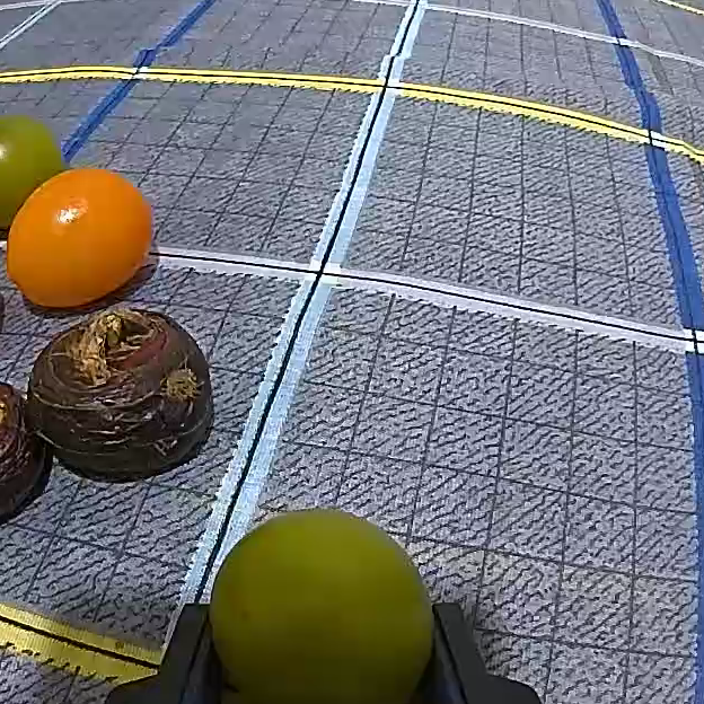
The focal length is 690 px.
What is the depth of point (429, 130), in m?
0.223
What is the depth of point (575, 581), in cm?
13.2
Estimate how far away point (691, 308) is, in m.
0.175
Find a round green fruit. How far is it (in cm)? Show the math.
Pixel: (319, 606)
Edge pixels: (210, 621), (431, 621)
Apparent span = 431 − 210 = 221 px
Physical span ≈ 3.4 cm
Depth = focal length × physical span ÷ apparent span = 690 × 3.4 ÷ 221 = 10.6 cm
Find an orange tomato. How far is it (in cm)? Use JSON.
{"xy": [81, 234], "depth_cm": 15.6}
